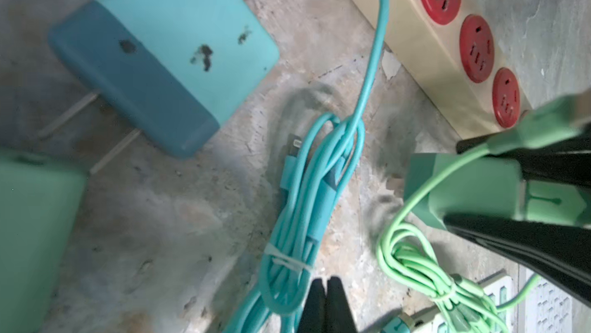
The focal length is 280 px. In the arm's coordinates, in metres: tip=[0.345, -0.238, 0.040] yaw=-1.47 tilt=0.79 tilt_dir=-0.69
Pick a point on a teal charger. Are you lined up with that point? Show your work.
Teal charger: pixel (167, 46)
Going straight down, the gripper lands at: (305, 271)
Offset right in the image ≈ -0.048 m
Offset up in the image ≈ 0.069 m
Image right, in the arm's axes = (cos(yaw), sin(yaw)) = (cos(-1.47), sin(-1.47)) = (0.101, -0.995)
Image up, in the arm's axes = (-sin(yaw), cos(yaw)) = (0.995, 0.101)
Move = offset right · image right + offset up · image up = -0.048 · (0.101, -0.995) + 0.069 · (0.995, 0.101) = (0.064, 0.055) m
Target = tip + move = (0.345, -0.238) + (0.064, 0.055) = (0.409, -0.183) m
Distance to move = √(0.064² + 0.055²) = 0.084 m
Lined up (within 0.02 m)? 0.084 ≥ 0.02, so no
